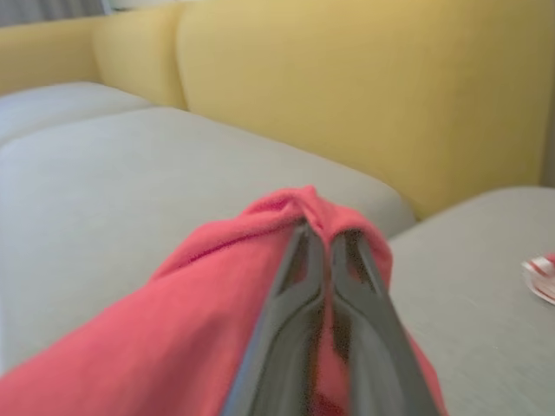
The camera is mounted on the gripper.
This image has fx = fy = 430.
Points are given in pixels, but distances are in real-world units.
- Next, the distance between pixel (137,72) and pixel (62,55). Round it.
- About 3 feet
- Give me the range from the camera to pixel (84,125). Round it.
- About 4 feet
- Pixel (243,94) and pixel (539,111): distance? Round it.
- About 2 feet
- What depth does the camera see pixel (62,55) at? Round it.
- About 8 feet
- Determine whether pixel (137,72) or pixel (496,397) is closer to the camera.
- Pixel (496,397)
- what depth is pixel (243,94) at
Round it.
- About 4 feet
